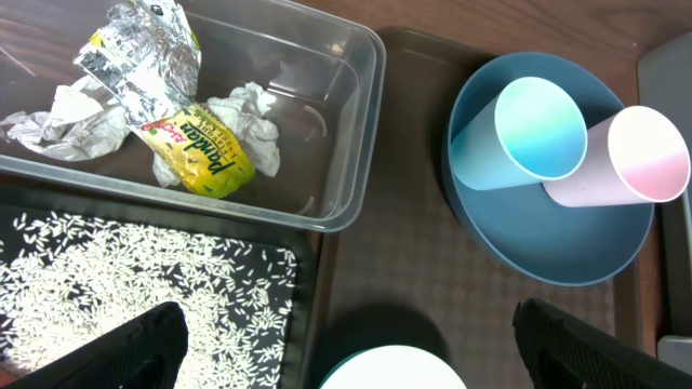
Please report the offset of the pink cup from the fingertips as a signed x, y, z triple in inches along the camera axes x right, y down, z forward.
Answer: 9.4, -2.1, 7.7
